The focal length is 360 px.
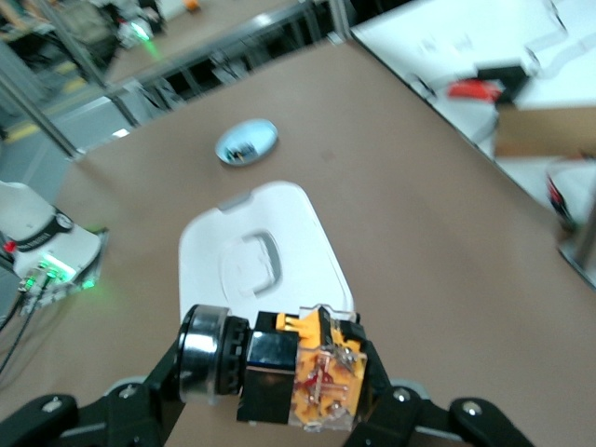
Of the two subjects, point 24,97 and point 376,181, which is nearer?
point 376,181

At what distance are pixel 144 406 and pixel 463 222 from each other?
2.152ft

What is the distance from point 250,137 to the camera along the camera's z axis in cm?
107.4

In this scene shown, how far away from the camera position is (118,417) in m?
0.10

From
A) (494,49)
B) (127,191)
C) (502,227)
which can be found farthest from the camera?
(127,191)

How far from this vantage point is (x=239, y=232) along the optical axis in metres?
0.83

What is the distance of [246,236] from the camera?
81.2cm

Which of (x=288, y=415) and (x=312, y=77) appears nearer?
(x=288, y=415)

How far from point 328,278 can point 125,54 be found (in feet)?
7.47

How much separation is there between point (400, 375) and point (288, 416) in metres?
0.45

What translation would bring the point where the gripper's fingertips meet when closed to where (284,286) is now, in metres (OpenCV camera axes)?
(-0.019, 0.057, 0.525)

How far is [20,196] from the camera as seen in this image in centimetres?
79.7

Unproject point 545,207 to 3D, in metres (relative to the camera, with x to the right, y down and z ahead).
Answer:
(0.431, -0.031, 0.628)

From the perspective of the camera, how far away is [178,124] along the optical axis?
4.330ft

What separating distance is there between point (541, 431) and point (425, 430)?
454mm

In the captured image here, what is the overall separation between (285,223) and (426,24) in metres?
0.93

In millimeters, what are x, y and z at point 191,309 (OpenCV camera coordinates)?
(-42, 33, 139)

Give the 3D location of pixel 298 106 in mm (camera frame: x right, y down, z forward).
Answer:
(-5, -371, 1129)

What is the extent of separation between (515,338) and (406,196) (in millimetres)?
334

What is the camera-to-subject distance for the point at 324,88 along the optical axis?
1.15 m

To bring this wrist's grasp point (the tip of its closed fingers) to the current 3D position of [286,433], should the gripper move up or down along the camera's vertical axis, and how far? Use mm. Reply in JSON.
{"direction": "down", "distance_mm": 239}

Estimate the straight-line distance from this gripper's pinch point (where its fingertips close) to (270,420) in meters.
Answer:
0.04

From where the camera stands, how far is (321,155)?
0.93 m

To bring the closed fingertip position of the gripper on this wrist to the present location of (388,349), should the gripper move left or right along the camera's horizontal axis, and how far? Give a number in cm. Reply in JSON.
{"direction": "right", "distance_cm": 14.6}

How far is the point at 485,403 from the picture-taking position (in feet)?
0.34

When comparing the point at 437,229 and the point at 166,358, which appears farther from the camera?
the point at 437,229

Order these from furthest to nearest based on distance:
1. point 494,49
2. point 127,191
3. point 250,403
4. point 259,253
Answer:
point 127,191 → point 494,49 → point 259,253 → point 250,403
